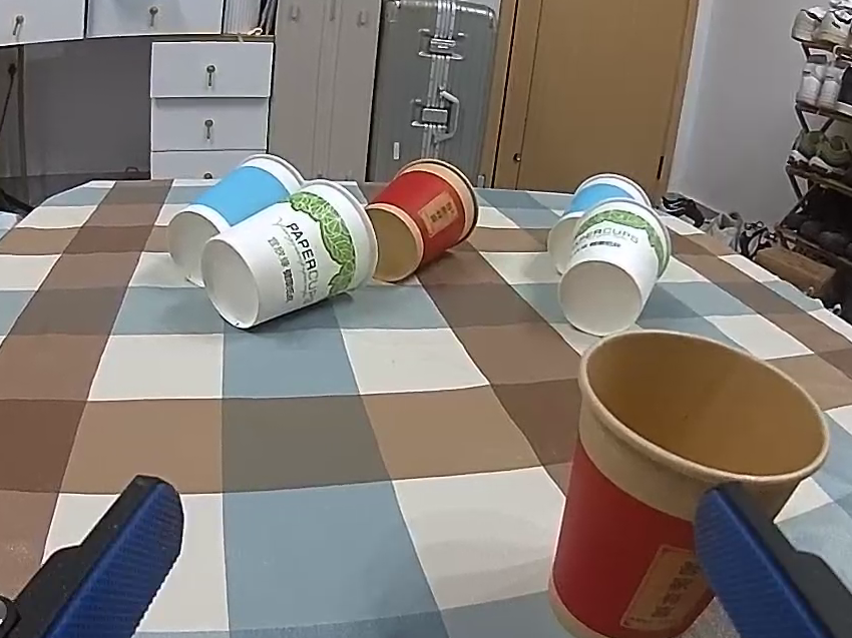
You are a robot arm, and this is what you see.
Could you tell me the width of the green-print white cup at (300,251)? [centimeters] Format: JSON

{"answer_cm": 5.9}

If you measured straight from the green-print white cup at (300,251) to the red paper cup at (679,415) with a ruler, what would you get? [centimeters] Format: JSON

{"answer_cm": 21.7}

Which one's nearer, the red paper cup at (679,415) or the green-print white cup at (300,251)? Format: JSON

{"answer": "red paper cup"}

